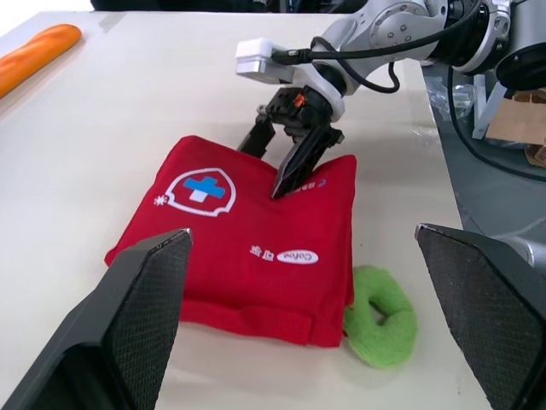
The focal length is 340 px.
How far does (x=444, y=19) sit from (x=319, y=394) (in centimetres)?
30.7

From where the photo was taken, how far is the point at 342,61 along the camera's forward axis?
0.928ft

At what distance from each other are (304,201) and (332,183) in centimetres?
2.7

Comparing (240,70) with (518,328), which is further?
(240,70)

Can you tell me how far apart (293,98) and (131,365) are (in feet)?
0.885

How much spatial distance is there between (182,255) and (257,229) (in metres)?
0.156

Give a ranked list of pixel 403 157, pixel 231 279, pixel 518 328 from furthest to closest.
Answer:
1. pixel 403 157
2. pixel 231 279
3. pixel 518 328

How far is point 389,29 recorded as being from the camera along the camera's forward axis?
0.279 meters

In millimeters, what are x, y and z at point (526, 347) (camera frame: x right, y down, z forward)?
(46, 25, 60)

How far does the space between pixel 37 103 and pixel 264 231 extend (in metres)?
0.418

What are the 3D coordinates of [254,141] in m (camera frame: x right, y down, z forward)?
(-0.020, -0.066, 0.331)

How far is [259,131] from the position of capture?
0.328m

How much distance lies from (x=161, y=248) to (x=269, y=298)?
0.472 feet

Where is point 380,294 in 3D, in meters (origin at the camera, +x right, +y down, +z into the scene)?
(0.078, 0.064, 0.248)

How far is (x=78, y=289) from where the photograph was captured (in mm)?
268

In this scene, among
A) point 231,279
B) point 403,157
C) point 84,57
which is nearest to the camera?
point 231,279

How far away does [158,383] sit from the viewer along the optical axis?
74 millimetres

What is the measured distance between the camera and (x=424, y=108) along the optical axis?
414 millimetres

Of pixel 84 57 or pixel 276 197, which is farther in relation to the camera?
pixel 84 57

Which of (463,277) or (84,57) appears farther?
(84,57)

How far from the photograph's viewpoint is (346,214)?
0.820 feet

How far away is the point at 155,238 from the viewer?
9.1 centimetres

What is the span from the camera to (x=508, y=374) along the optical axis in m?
0.065
